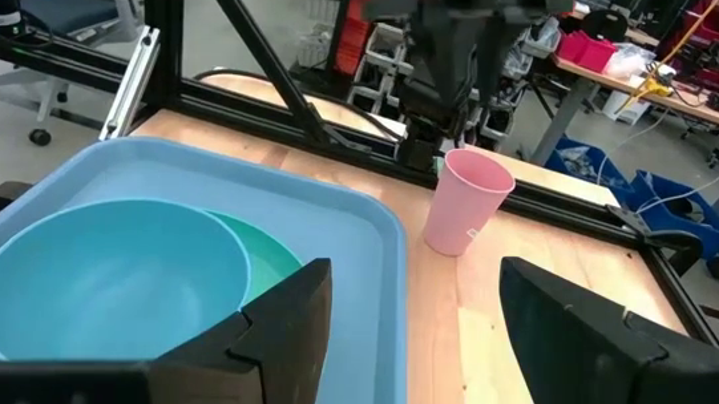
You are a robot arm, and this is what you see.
[INFO] farthest of the spot at pixel (589, 65) and the spot at pixel (303, 53): The spot at pixel (303, 53)
[INFO] depth reading for the spot at pixel (340, 383): 1.1 ft
[INFO] the pink cup depth value: 1.5 ft
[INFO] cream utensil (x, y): Not visible
